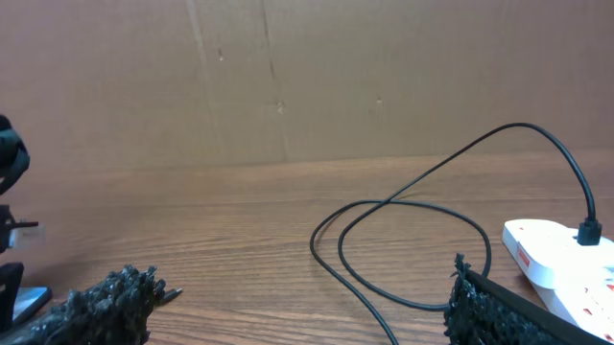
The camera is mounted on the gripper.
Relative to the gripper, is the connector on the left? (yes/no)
no
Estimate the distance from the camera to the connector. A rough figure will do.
about 0.26 metres
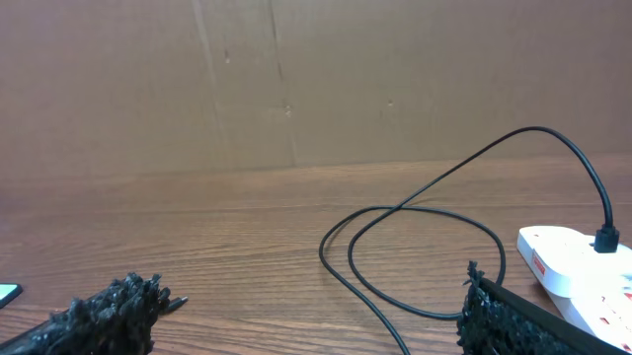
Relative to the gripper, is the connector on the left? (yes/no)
no
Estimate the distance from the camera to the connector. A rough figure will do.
about 0.26 metres
